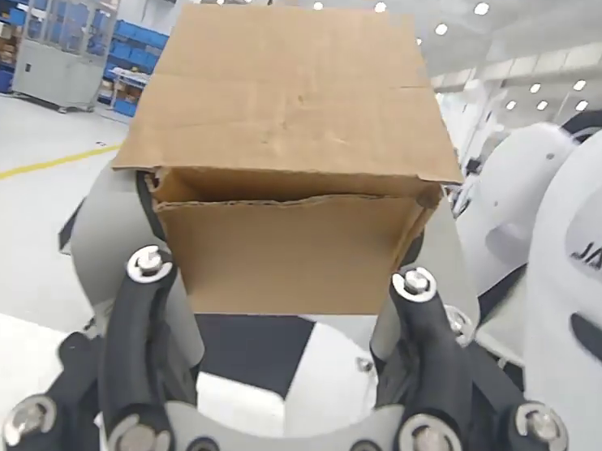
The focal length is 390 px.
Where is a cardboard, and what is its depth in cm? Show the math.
Location: (292, 136)
Endpoints: (116, 157), (456, 162)
Size in the image = √((456 − 116)² + (162 − 157)²) = 340 px
True size ≈ 8.8 cm
Depth = focal length × true size ÷ size in the image = 390 × 8.8 ÷ 340 = 10.1 cm
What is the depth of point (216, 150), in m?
0.098
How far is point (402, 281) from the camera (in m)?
0.091
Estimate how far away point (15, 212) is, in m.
2.433
